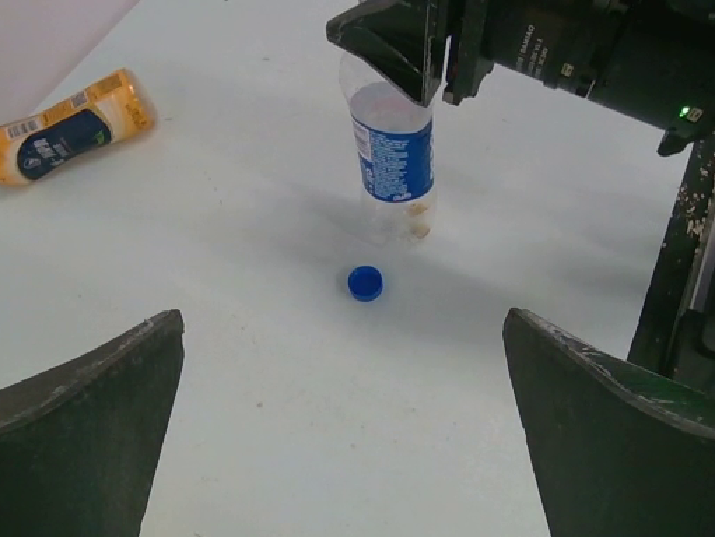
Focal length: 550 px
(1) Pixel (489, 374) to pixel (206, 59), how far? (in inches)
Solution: 19.4
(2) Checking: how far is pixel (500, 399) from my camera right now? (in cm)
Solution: 42.9
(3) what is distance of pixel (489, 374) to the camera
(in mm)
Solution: 439
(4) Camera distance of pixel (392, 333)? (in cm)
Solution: 46.5
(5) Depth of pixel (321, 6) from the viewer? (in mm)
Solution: 674
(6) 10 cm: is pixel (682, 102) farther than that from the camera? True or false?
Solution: true
